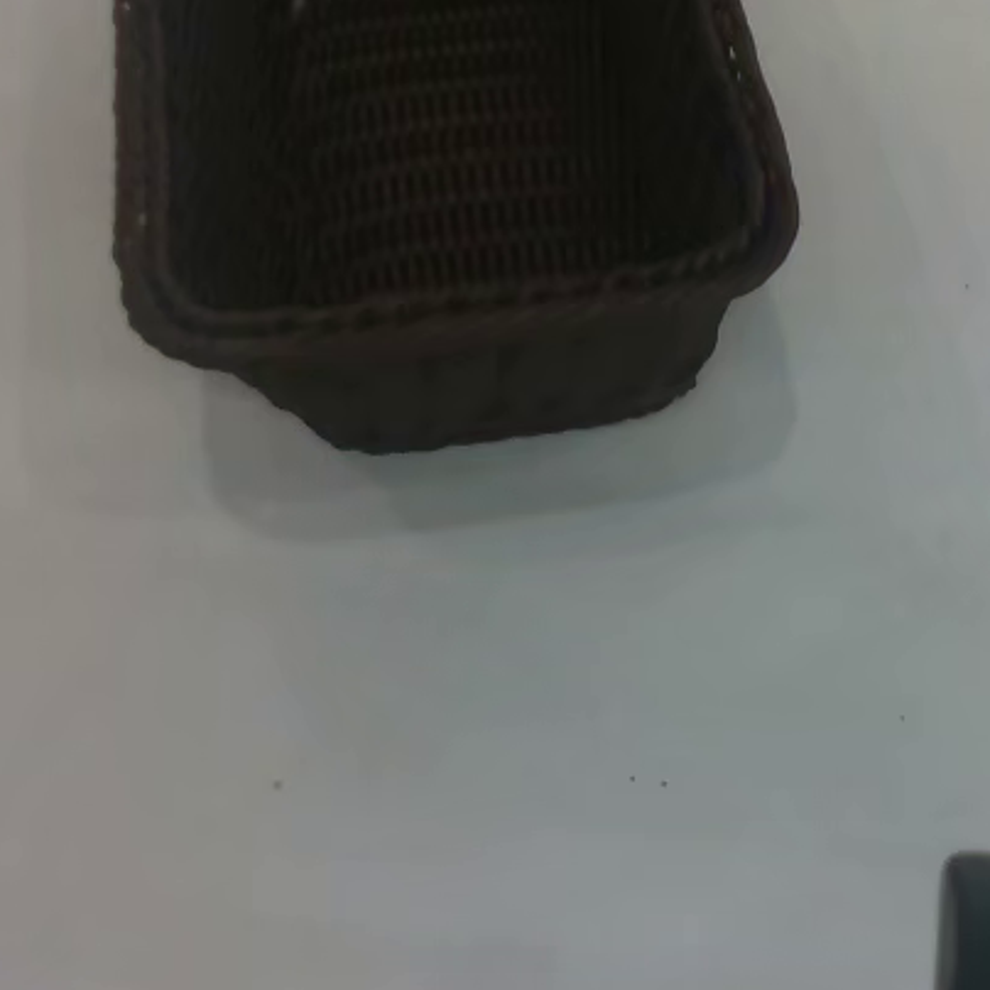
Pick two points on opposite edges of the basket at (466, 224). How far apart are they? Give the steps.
Actual size: about 20.1 cm
Edge pixels: (116, 221), (797, 221)
Size in pixels = 797 - 116 = 681 px
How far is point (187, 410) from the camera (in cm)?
52.7
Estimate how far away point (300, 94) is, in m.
0.600
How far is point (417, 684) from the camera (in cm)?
47.6
